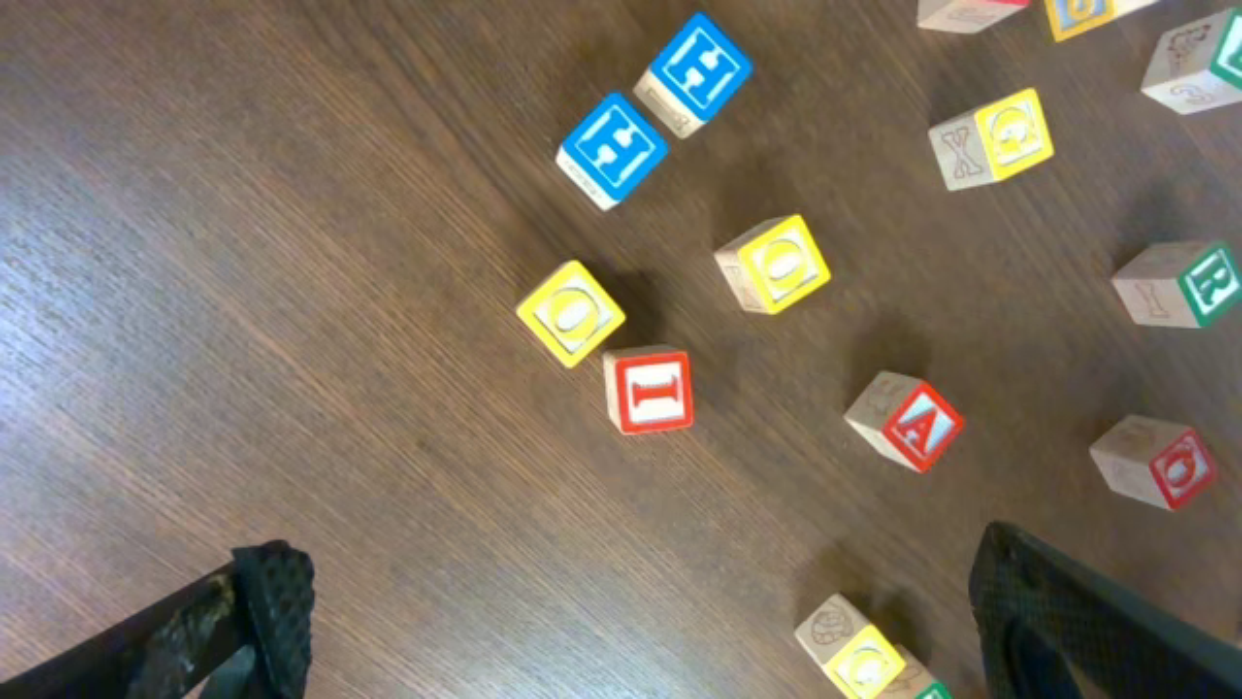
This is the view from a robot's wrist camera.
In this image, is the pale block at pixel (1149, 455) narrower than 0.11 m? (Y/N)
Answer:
Y
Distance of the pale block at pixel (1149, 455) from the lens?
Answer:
Roughly 29.7 cm.
